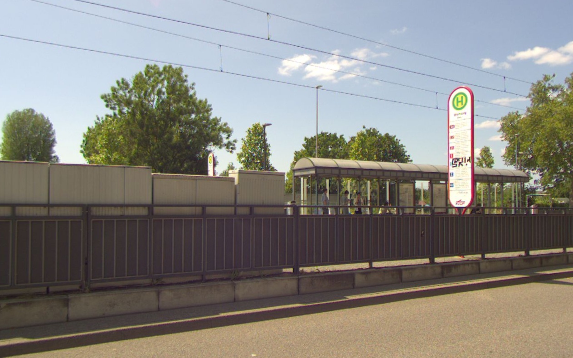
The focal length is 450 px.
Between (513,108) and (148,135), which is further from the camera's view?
(513,108)

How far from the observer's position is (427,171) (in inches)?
959

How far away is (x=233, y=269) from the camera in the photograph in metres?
5.86

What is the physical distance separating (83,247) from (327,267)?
3.49 m

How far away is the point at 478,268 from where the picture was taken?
840cm

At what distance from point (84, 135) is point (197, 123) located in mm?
14009

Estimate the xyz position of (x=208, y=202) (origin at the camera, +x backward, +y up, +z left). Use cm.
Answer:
(-579, -30, 103)

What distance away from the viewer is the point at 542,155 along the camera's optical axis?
187 feet

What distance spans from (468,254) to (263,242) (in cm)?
459

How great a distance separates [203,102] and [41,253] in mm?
48236

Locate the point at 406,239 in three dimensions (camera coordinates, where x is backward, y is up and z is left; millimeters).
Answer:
(-7621, -972, -1997)

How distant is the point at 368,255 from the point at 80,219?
4337 mm

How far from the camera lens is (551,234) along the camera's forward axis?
10021 millimetres

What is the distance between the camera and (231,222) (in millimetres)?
5853

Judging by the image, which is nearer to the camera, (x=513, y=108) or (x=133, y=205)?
(x=133, y=205)

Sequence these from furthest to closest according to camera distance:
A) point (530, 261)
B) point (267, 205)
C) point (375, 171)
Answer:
point (375, 171), point (530, 261), point (267, 205)

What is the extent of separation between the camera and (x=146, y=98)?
51.6m

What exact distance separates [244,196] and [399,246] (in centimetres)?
298

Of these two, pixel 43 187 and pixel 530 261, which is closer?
pixel 43 187

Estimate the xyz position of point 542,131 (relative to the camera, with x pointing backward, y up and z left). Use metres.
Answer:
(-54.94, 5.31, -30.08)

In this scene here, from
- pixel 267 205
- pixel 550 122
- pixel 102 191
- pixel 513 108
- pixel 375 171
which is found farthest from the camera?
pixel 513 108

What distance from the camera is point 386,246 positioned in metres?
7.39

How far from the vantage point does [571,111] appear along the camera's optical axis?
5449 centimetres
